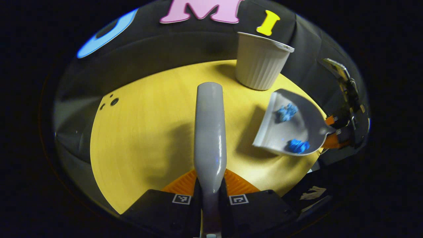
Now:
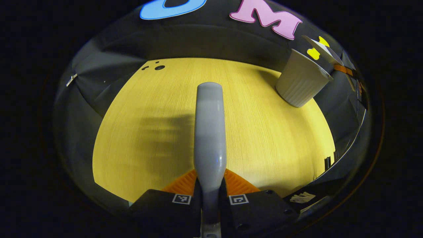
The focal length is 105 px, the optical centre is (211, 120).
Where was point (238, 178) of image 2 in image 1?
on the gripper
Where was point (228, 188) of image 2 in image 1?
on the gripper
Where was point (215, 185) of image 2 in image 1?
on the gripper
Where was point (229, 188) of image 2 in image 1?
on the gripper
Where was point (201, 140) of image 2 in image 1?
moved
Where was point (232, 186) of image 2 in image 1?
on the gripper
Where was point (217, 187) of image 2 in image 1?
on the gripper
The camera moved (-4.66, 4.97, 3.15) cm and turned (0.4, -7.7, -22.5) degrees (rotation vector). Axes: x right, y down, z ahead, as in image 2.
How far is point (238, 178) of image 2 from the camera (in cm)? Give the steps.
Same point in image 1: it moves with the camera, so can't triangulate
Depth by eye ≈ 9.5 cm
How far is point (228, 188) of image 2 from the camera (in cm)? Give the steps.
Same point in image 1: it moves with the camera, so can't triangulate
Depth by eye ≈ 8.0 cm
